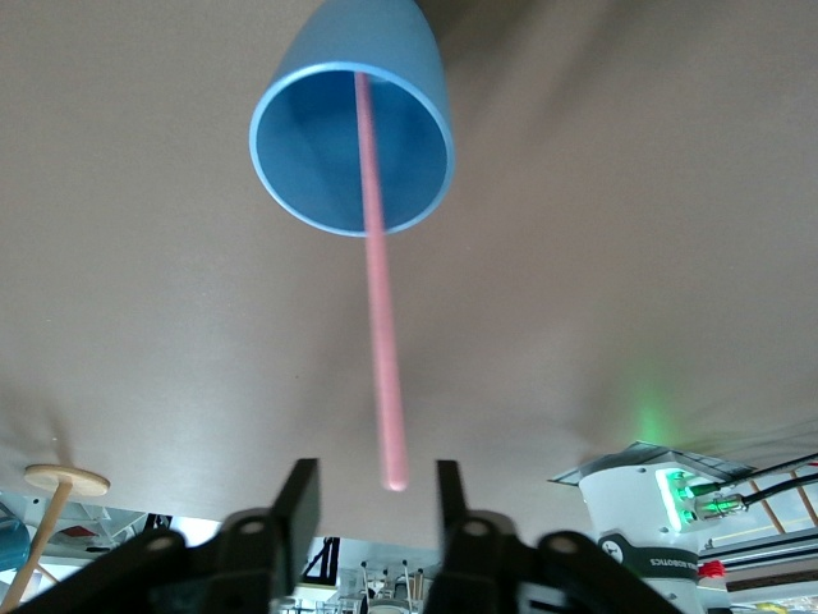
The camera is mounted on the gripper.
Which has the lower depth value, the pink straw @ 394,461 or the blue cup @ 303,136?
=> The pink straw
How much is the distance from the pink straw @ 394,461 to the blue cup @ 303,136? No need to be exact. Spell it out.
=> Fifteen centimetres
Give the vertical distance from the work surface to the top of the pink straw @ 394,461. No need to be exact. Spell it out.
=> Twenty-one centimetres
